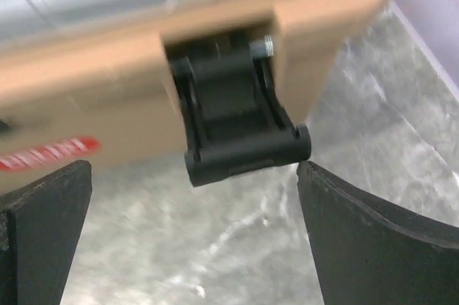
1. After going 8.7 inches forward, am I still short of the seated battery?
Nope
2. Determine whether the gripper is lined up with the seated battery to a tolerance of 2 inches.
Nope
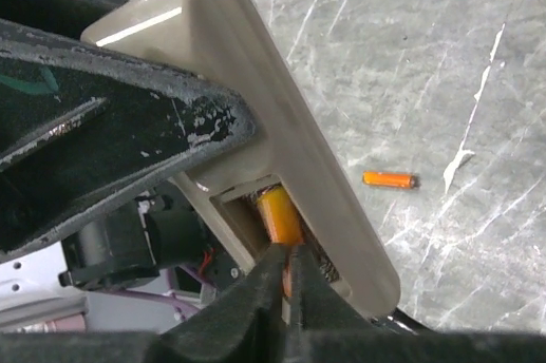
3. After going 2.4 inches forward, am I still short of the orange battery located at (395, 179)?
Yep
